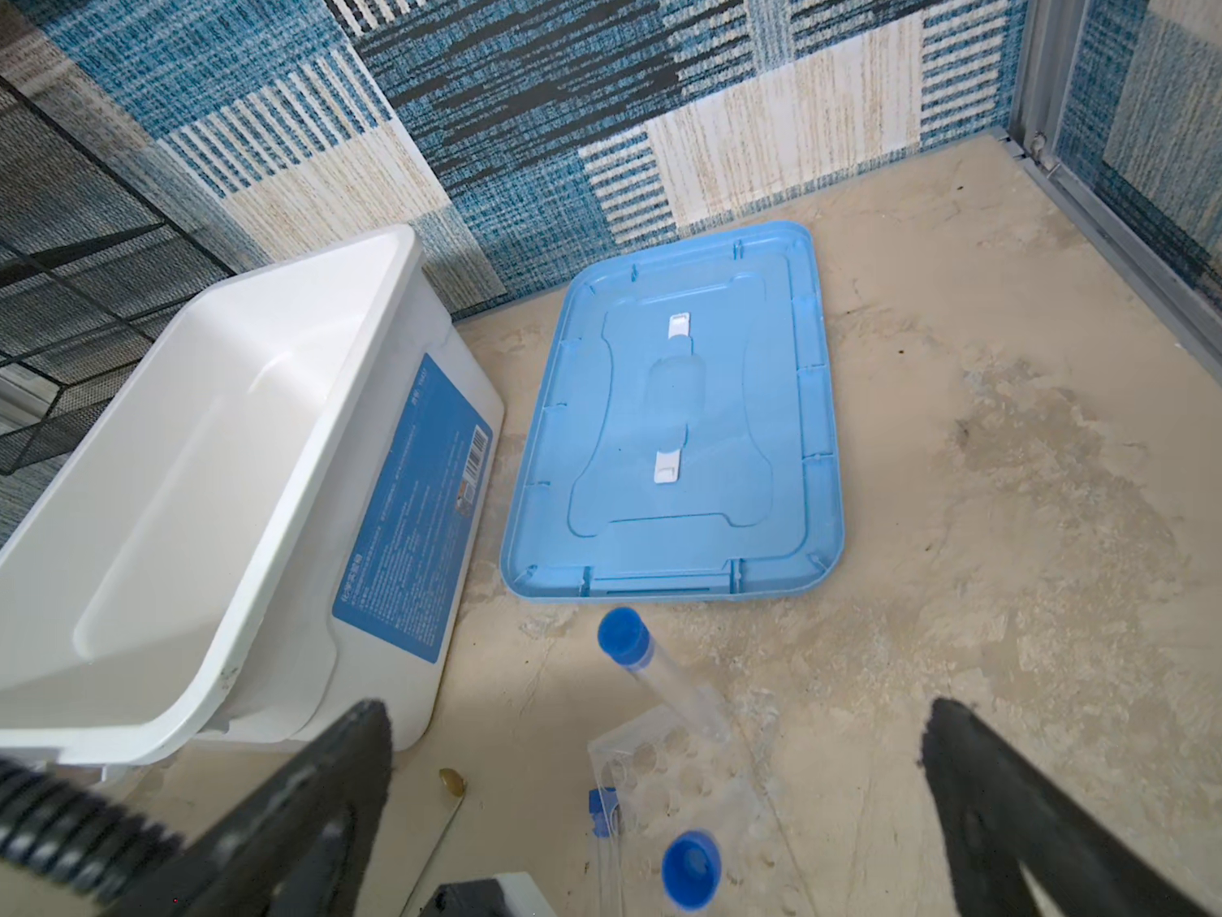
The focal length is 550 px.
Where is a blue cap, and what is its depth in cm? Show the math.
Pixel: (691, 865)
Edge pixels: (662, 870), (721, 870)
Span in the image = 721 - 662 = 59 px
Real span ≈ 1.6 cm
Distance = focal length · real span / span in the image = 550 · 1.6 / 59 = 14.9 cm
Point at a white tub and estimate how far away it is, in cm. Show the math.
Pixel: (144, 625)
Edge pixels: (89, 432), (436, 691)
Span in the image = √((436 - 89)² + (691 - 432)²) = 433 px
Real span ≈ 29.4 cm
Distance = focal length · real span / span in the image = 550 · 29.4 / 433 = 37.3 cm
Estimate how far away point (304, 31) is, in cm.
45.0
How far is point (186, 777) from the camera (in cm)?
40.9
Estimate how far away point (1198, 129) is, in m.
0.376
